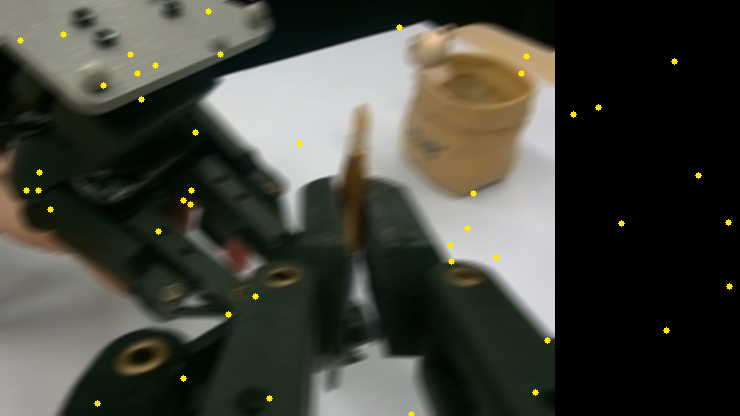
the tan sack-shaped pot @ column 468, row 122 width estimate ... 3 in
